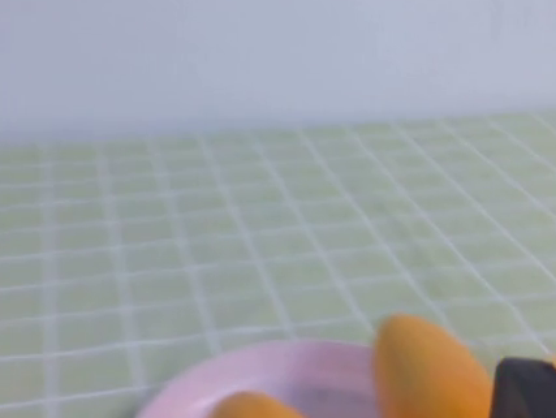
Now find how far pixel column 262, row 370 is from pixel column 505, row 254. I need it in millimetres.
212 millimetres

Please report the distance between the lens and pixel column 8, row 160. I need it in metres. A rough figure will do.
0.66 metres

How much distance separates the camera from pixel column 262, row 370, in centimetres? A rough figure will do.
42 centimetres

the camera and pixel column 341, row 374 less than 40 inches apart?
yes

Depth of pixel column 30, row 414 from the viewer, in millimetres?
398 millimetres

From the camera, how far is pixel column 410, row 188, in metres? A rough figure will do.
0.63 metres

